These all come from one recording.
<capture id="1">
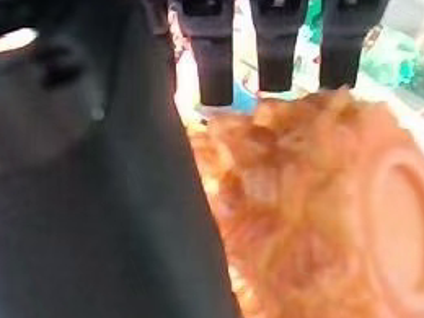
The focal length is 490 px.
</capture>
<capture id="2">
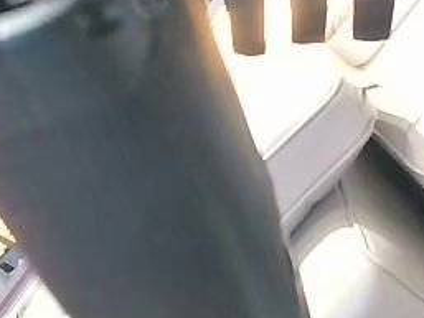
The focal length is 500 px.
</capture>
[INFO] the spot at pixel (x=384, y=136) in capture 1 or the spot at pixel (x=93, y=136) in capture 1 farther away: The spot at pixel (x=384, y=136) in capture 1
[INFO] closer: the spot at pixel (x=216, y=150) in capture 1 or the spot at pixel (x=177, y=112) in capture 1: The spot at pixel (x=177, y=112) in capture 1
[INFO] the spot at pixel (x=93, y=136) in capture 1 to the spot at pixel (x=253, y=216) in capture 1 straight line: 60mm
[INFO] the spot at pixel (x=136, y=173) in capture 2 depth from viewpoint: 59mm
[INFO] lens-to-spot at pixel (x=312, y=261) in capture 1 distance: 98mm
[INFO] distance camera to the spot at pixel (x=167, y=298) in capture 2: 68mm
